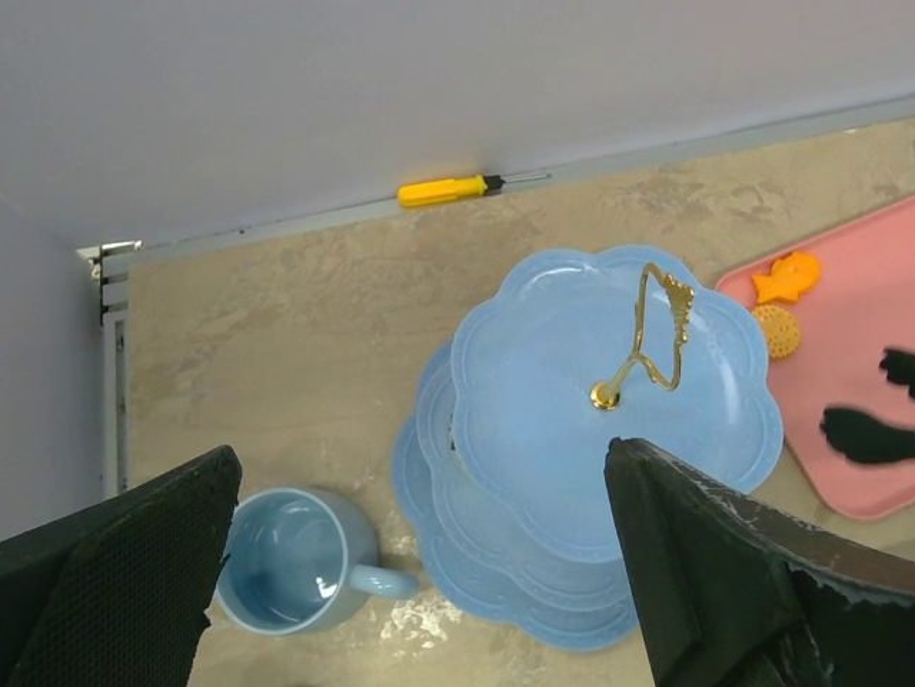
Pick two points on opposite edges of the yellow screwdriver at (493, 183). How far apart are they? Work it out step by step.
Real size ~ 14.7 cm
Endpoints: (397, 198), (549, 176)
Size in pixels = sqrt((549 - 397)**2 + (198 - 176)**2) = 154 px
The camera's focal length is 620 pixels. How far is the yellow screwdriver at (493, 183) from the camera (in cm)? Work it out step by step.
Depth = focal length * real size / size in pixels = 620 * 14.7 / 154 = 59.2 cm
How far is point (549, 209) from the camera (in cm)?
57.0
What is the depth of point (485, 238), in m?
0.562
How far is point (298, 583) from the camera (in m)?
0.458
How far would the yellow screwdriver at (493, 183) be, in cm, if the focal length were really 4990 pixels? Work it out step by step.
Depth = focal length * real size / size in pixels = 4990 * 14.7 / 154 = 476.3 cm
